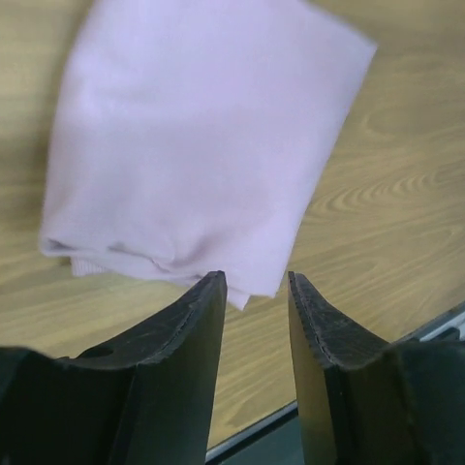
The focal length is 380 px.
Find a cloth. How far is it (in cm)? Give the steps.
Position in the image: (202, 108)
Opposite edges: (56, 111), (324, 164)
Size in pixels = √((324 - 56)² + (164 - 111)²) = 273 px
True size ≈ 17.8 cm
Depth = focal length × true size / size in pixels = 380 × 17.8 / 273 = 24.8 cm
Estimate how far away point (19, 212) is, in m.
0.205
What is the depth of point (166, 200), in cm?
24.6
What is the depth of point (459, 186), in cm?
47.8
